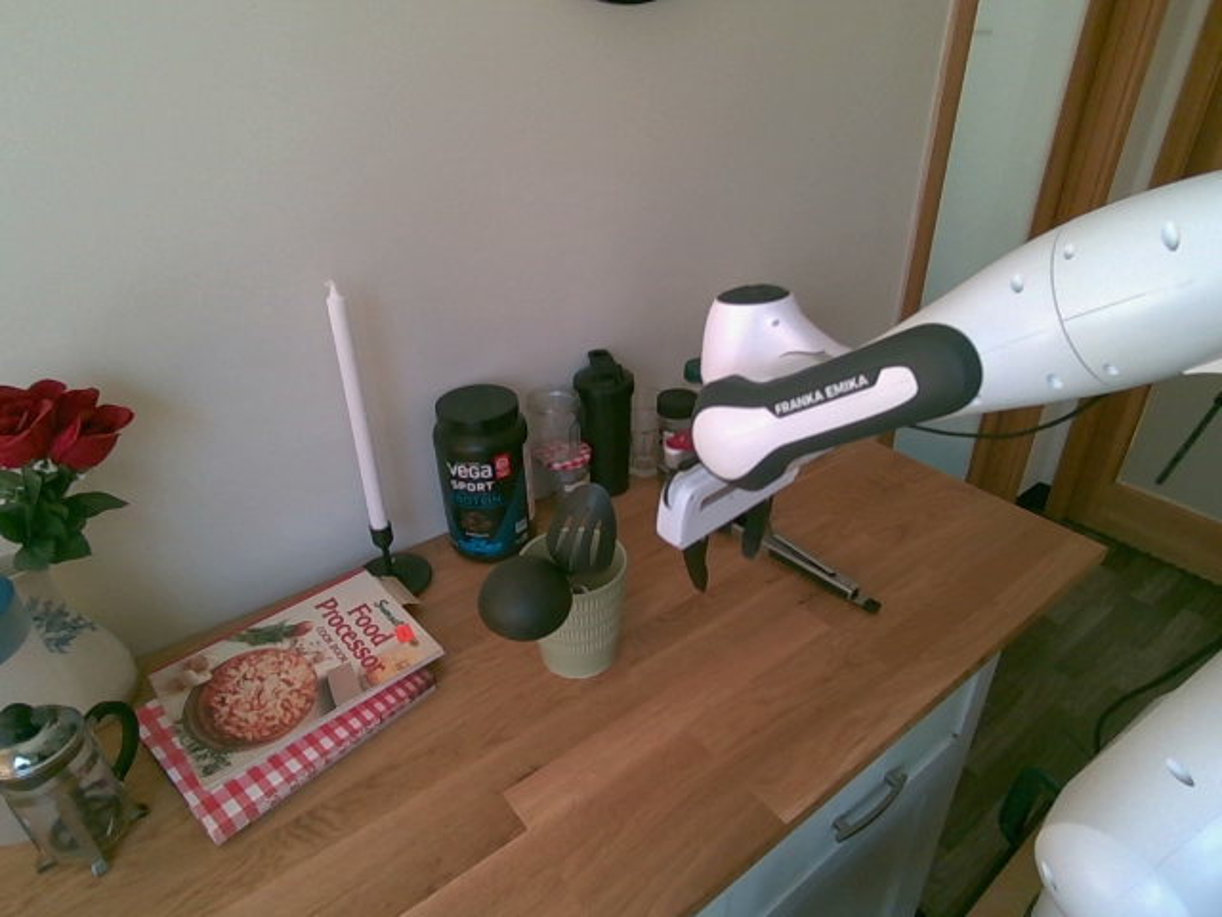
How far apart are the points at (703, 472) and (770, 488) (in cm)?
11.9
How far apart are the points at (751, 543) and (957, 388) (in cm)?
45.6
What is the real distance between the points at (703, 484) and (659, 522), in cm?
6.6
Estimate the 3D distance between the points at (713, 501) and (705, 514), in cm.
1.6
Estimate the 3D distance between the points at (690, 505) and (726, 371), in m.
0.142
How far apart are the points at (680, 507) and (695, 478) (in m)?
0.033
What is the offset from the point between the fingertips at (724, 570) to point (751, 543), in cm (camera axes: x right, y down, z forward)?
3.3, -3.1, 0.6
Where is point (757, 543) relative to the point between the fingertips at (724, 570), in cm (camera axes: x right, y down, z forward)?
3.9, -3.2, 0.1
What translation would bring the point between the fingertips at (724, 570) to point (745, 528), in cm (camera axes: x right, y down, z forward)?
2.6, -5.0, 0.4
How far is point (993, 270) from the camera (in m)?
0.487
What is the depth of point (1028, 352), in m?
0.464
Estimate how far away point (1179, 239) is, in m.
0.391
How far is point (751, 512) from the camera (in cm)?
88.9
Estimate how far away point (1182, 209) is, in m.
0.394
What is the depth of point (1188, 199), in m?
0.394
